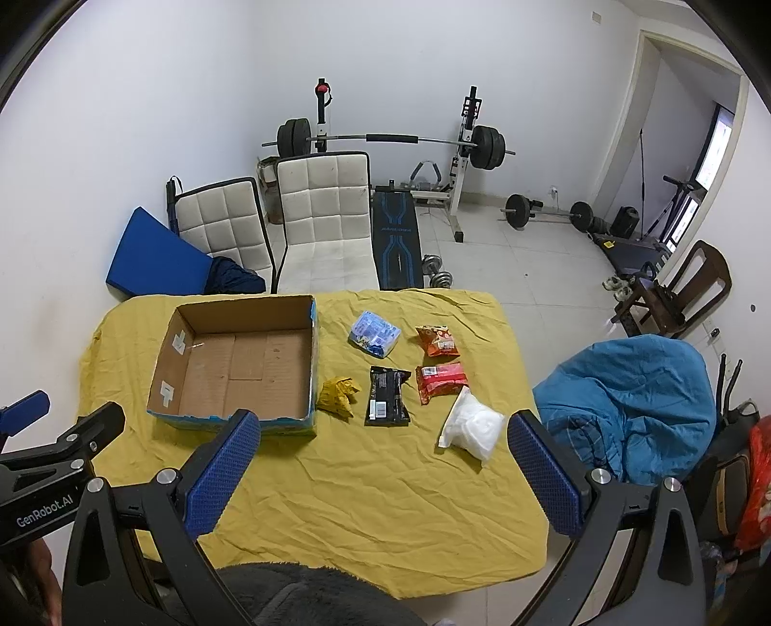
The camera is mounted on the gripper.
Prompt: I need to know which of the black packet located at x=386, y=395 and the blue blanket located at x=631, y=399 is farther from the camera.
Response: the blue blanket

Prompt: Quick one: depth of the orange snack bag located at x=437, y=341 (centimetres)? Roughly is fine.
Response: 62 cm

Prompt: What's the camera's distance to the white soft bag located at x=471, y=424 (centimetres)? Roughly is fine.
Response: 50 cm

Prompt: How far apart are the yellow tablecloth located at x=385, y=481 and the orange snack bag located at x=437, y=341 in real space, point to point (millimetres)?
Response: 304 mm

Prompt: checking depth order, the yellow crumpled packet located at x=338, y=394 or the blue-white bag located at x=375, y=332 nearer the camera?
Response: the yellow crumpled packet

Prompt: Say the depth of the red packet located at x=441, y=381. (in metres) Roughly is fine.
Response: 0.58 m

